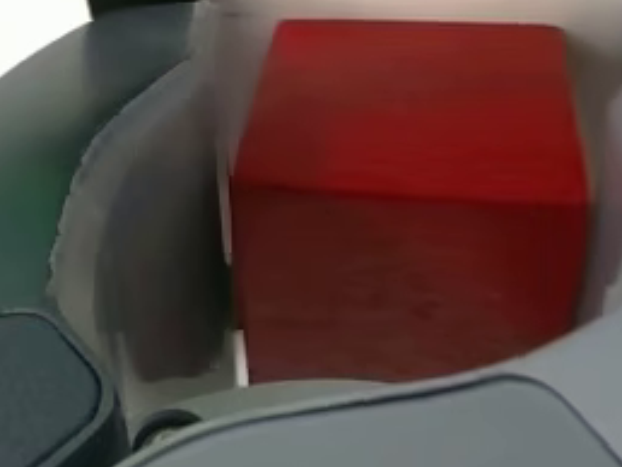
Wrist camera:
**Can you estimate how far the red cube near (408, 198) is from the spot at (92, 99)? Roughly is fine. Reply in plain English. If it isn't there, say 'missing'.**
Just about 39 millimetres.

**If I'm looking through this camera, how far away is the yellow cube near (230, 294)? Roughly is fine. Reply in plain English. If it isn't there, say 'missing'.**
missing

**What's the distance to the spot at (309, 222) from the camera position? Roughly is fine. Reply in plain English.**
116 millimetres.

